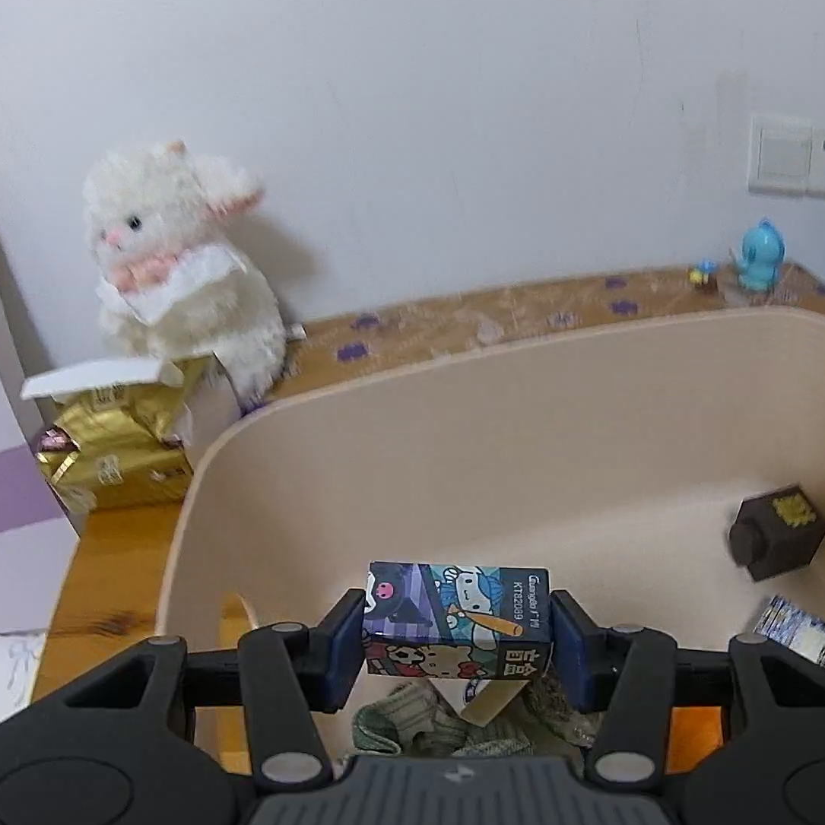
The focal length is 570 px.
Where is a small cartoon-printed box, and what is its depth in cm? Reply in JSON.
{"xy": [435, 620], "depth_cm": 13.5}
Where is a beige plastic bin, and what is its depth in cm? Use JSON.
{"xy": [604, 455], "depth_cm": 26.8}
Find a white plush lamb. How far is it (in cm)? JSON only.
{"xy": [177, 291], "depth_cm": 35.7}
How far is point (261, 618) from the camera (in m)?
0.21
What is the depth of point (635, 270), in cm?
55.2
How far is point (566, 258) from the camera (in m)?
0.54
